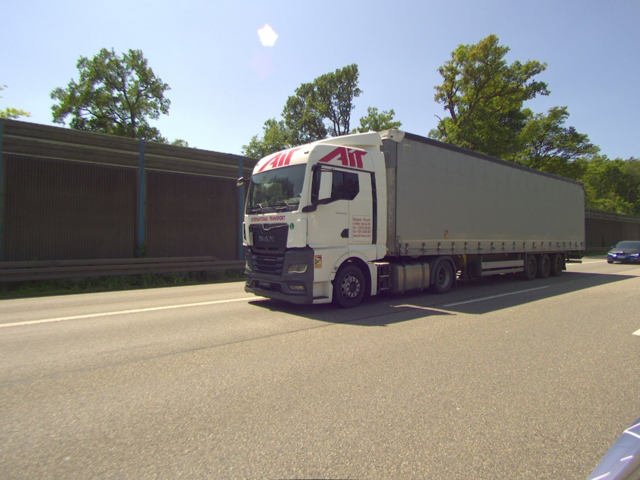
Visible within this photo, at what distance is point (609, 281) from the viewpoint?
1383 centimetres

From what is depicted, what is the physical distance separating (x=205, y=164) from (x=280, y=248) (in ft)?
27.8

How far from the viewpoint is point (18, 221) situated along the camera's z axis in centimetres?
1182

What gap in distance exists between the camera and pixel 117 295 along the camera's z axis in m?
10.6

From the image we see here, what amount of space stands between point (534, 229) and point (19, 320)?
15.2 meters

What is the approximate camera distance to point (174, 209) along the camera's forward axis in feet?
48.8

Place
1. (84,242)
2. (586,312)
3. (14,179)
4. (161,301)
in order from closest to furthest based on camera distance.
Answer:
(586,312) < (161,301) < (14,179) < (84,242)

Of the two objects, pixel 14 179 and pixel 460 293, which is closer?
pixel 460 293

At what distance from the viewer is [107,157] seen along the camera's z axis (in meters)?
13.5

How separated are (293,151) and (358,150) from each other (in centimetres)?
147

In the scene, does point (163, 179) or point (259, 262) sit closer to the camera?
point (259, 262)

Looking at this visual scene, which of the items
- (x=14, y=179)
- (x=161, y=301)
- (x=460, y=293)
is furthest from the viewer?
(x=14, y=179)

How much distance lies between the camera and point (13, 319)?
742cm

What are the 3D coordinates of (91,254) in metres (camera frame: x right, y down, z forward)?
(-7.53, 0.44, 13.04)

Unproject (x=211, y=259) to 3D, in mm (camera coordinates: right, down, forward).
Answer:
(-3955, 669, 14508)

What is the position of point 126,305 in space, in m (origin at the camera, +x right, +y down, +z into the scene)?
(-4.41, 1.42, 9.03)

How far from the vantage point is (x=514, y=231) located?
13.5 meters

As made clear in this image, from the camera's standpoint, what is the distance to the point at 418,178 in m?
9.98

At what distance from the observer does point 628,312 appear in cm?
810

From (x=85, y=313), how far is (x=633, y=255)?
2930 cm

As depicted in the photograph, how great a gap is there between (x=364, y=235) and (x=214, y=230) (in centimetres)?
876

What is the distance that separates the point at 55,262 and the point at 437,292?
35.9ft
